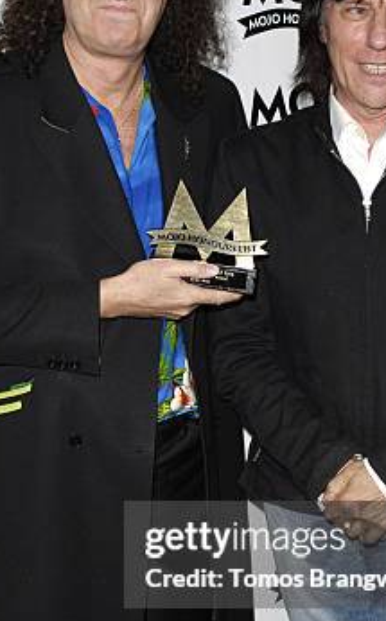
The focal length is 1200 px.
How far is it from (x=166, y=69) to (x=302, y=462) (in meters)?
0.74

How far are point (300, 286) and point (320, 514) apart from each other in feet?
1.29

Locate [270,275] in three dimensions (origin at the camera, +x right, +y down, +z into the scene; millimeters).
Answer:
(131, -59, 2047)

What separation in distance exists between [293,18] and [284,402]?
97 centimetres

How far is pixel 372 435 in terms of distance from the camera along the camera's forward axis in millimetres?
1977

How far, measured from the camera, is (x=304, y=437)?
195 centimetres

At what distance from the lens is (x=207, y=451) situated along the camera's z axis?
2.07 metres

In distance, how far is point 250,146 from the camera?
210cm

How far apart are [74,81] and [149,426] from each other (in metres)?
0.57

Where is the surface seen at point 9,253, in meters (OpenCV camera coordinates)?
(-0.29, -0.09, 1.92)

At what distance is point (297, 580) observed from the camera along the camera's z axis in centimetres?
209

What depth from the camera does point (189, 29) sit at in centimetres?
215

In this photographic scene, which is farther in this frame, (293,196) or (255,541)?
(255,541)

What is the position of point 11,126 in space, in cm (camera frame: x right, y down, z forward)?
(-29, -29, 194)

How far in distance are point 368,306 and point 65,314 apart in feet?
1.63

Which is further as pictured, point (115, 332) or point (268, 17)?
point (268, 17)

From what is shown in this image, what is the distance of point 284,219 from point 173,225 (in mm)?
248

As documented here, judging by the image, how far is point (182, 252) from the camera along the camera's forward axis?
6.11ft

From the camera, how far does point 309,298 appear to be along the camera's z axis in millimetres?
2010

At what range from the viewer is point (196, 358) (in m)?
2.07

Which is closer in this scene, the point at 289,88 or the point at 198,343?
the point at 198,343
